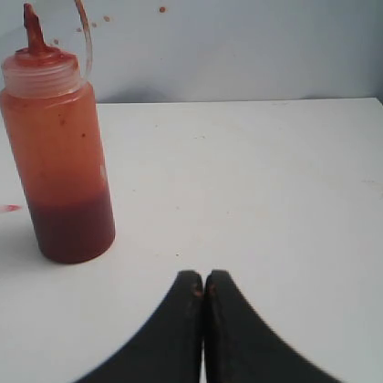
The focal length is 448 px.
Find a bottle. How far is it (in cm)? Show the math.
Pixel: (61, 147)
Edge pixels: (8, 138), (99, 127)
Span in pixels = √((99 − 8)² + (138 − 127)²) = 92 px
True span ≈ 6.7 cm
Distance from the camera = focal length × true span ÷ span in pixels = 448 × 6.7 ÷ 92 = 32.6 cm
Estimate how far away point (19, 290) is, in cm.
37.2
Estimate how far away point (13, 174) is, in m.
0.53
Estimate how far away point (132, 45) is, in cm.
67.1
